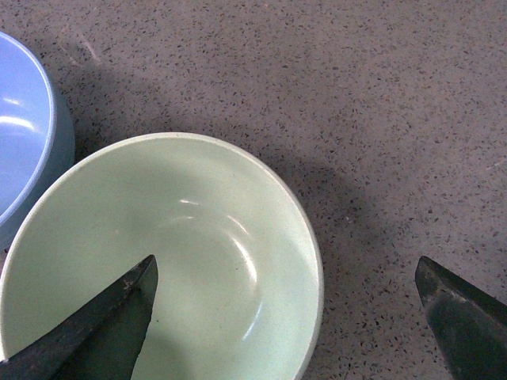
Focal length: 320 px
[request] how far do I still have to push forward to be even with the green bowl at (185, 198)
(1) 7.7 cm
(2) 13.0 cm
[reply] 1
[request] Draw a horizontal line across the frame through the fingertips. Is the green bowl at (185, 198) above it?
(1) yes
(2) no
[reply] 1
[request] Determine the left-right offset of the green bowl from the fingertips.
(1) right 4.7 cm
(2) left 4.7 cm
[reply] 2
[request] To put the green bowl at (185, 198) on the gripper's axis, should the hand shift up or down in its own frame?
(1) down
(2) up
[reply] 1
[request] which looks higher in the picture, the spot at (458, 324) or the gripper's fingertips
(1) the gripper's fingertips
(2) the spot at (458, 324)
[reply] 1
